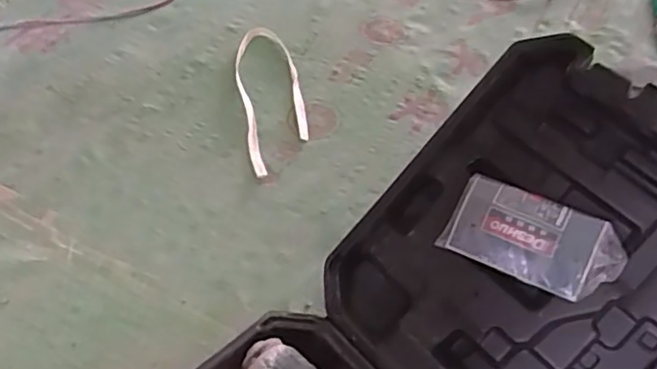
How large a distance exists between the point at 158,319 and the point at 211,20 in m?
0.451

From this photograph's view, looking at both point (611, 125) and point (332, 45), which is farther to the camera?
point (332, 45)

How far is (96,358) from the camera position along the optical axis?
1.966 feet

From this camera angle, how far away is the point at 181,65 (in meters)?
0.834

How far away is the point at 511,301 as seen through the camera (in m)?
0.530

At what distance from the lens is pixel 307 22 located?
0.895 metres

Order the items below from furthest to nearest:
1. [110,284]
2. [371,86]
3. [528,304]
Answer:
1. [371,86]
2. [110,284]
3. [528,304]

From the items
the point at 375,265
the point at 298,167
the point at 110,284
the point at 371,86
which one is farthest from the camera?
the point at 371,86

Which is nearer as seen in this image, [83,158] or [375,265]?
[375,265]

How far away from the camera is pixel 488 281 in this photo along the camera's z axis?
1.766ft

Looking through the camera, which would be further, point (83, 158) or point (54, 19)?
point (54, 19)

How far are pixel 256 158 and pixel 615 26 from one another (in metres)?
0.557

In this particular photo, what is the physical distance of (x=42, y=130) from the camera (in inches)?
30.48

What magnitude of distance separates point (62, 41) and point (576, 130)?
2.264 ft

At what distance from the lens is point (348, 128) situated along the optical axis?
78.7 cm

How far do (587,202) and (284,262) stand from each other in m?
0.309

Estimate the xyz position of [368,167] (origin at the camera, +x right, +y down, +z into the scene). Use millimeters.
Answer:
(48, -20, 743)

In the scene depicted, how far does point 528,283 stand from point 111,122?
21.25 inches

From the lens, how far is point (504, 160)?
56.6cm

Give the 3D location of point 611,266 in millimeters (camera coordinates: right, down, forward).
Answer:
(227, 66, 501)

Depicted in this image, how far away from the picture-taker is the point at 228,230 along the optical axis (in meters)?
0.687

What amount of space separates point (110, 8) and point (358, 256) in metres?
0.581

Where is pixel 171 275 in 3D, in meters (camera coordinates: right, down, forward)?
(-0.167, 0.097, 0.659)
